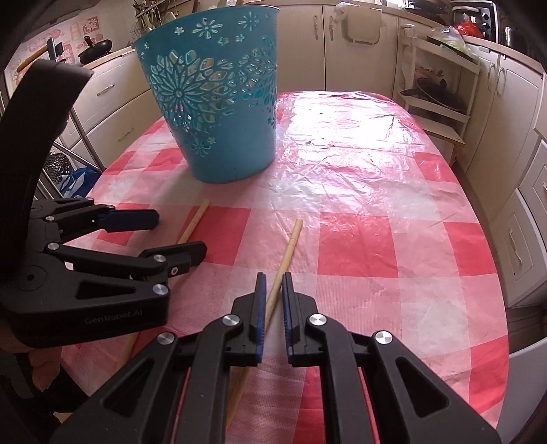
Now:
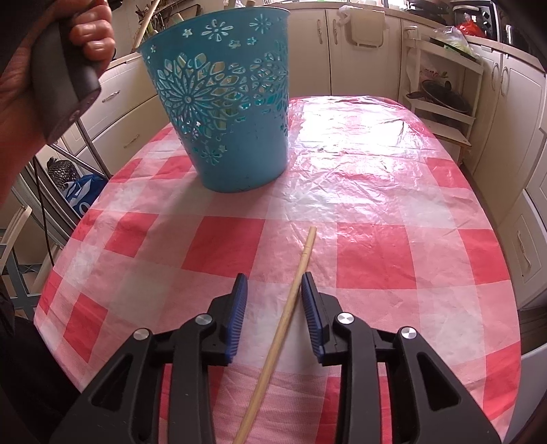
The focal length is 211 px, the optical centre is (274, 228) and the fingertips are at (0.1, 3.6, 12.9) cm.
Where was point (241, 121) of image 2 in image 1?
[229, 114]
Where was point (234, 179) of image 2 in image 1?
[223, 171]
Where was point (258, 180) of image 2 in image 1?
[246, 171]
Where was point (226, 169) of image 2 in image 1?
[215, 161]
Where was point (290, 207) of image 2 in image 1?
[276, 197]
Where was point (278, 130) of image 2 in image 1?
[265, 123]
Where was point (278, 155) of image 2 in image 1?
[266, 147]
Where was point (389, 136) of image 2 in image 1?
[378, 130]
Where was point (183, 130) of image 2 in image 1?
[174, 123]
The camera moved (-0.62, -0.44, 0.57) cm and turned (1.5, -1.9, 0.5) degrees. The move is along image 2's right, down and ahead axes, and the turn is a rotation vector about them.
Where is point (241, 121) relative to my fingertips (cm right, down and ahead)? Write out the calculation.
Match in image 1: (229, 114)
Lens distortion: too large to triangulate
Depth ~ 14.3 cm
Right of the camera ~ -2.5 cm
Down from the camera ~ -8.1 cm
From the fingertips = (right, down, depth) - fingertips = (-2.5, -8.1, 14.3) - (0.1, 3.6, 12.9) = (-2.6, -11.7, 1.4) cm
Between the fingers? no
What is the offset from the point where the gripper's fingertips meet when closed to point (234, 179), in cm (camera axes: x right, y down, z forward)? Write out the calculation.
Match in image 1: (223, 171)
Lens distortion: small
Corrected for the turn = (223, 171) rotated by (-1.5, 1.9, -0.5) degrees = (230, 178)
Disparity in x = 230 - 234 = -4 px, too small to triangulate
Depth ~ 18.7 cm
Right of the camera ~ -3.7 cm
Down from the camera ~ -4.4 cm
From the fingertips = (right, down, depth) - fingertips = (-3.7, -4.4, 18.7) - (0.1, 3.6, 12.9) = (-3.8, -8.0, 5.8) cm
Between the fingers? no
